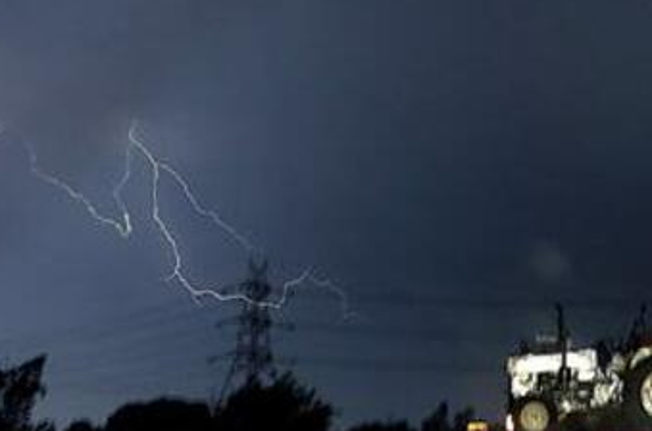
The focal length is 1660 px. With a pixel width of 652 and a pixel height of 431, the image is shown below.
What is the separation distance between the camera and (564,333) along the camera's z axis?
37189 mm

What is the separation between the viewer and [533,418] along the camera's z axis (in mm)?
33558

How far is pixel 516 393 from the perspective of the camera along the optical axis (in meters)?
36.5

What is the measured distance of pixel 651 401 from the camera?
3157 centimetres

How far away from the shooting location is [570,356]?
36.1 meters

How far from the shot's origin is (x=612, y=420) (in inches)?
1262

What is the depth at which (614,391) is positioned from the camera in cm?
3353

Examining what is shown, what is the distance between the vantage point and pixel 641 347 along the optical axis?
3230 centimetres

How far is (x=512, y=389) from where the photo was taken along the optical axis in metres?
36.9
